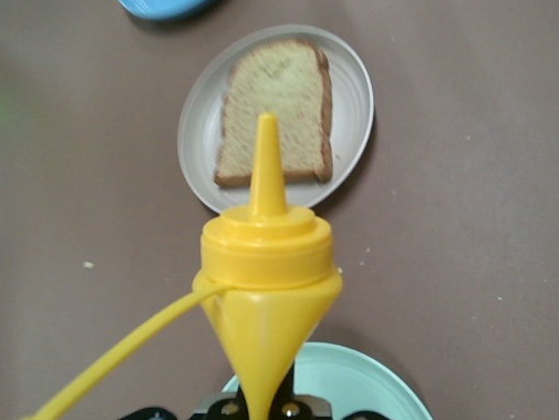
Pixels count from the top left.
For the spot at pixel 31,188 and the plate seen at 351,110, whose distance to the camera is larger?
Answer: spot at pixel 31,188
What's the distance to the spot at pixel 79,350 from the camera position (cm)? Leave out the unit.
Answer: 44.9
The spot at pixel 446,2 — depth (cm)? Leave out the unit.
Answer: 39.6
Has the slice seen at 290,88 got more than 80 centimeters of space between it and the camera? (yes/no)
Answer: No.
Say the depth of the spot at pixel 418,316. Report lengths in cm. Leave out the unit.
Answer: 32.6
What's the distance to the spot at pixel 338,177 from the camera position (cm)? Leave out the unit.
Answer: 36.1
